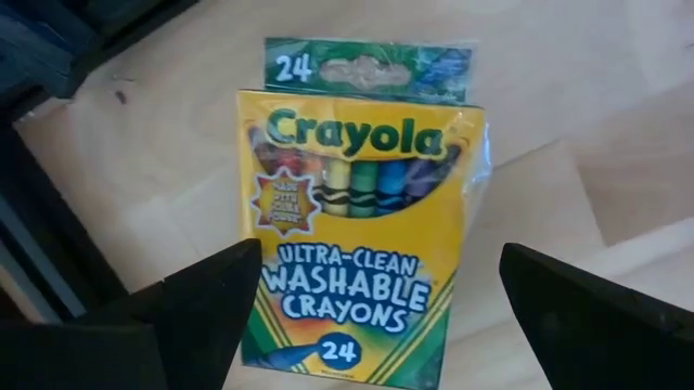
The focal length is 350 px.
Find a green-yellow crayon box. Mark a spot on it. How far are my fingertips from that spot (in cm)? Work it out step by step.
Where the fingertips would meet: at (382, 259), depth ≈ 11.0 cm
Green-yellow crayon box: at (358, 166), depth ≈ 10.2 cm
Ahead = object depth − fingertip depth = 10.2 − 11.0 = -0.8 cm
Right of the fingertips ≈ -0.8 cm
Down from the fingertips ≈ -2.8 cm
Distance = √(ahead² + right² + down²) = √((-0.8)² + (-0.8)² + (-2.8)²) = 3.0 cm
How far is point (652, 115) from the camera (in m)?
0.118
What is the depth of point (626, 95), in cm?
11.7
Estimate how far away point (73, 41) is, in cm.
10.5
